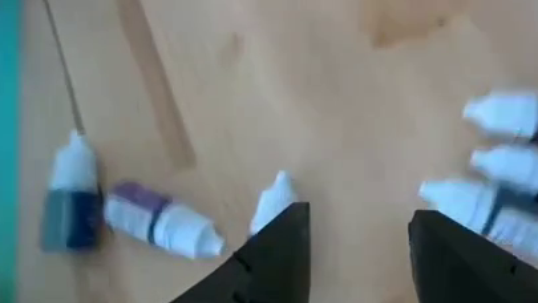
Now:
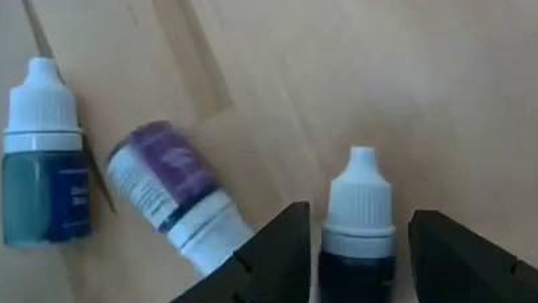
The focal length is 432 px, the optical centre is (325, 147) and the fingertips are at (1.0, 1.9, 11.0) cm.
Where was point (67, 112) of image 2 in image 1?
[90, 167]
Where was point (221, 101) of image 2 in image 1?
[189, 161]
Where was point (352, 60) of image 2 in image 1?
[273, 135]
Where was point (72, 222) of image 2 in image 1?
[85, 237]
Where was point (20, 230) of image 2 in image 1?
[49, 241]
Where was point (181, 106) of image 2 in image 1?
[163, 164]
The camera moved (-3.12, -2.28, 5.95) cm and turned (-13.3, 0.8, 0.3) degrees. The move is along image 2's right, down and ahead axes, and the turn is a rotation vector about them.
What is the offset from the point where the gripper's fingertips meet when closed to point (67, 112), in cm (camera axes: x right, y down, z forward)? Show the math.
In image 1: (90, 167)
Lens distortion: small
Without the rotation = (90, 167) rotated by (13.3, -0.8, -0.3) degrees = (78, 67)
Shift in y = 67 − 112 = -45 px
Pixels from centre = 67 − 147 = -80 px
Depth = (focal length × move down − pixels from centre × move ahead) ÷ shift = (432 × (-2.28) − (-80) × 5.95) ÷ (-45) = (-984.96 − (-476)) ÷ (-45) = -508.96 ÷ (-45) = 11.3 cm
Right of the camera = (x − centre x) × depth ÷ focal length = (67 − 325) × 11.3 ÷ 432 = -6.7 cm
Down from the camera = (y − centre y) × depth ÷ focal length = (112 − 147) × 11.3 ÷ 432 = -0.9 cm
Offset = (right, down, depth) − fingertips = (-6.7, -0.9, 11.3) − (1.0, 1.9, 11.0) = (-7.7, -2.8, 0.3) cm
If I closed now, would that point be between the fingertips? no
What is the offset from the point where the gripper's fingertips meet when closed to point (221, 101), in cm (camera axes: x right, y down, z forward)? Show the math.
In image 1: (189, 161)
Lens distortion: small
Without the rotation = (189, 161) rotated by (13.3, -0.8, -0.3) degrees = (179, 60)
Shift in x = 179 − 221 = -42 px
Pixels from centre = 179 − 325 = -146 px
Depth = (focal length × move right − pixels from centre × move ahead) ÷ shift = (432 × (-3.12) − (-146) × 5.95) ÷ (-42) = (-1347.84 − (-868.7)) ÷ (-42) = -479.14 ÷ (-42) = 11.4 cm
Right of the camera = (x − centre x) × depth ÷ focal length = (221 − 325) × 11.4 ÷ 432 = -2.7 cm
Down from the camera = (y − centre y) × depth ÷ focal length = (101 − 147) × 11.4 ÷ 432 = -1.2 cm
Offset = (right, down, depth) − fingertips = (-2.7, -1.2, 11.4) − (1.0, 1.9, 11.0) = (-3.7, -3.1, 0.4) cm
If I closed now, would that point be between the fingertips? no
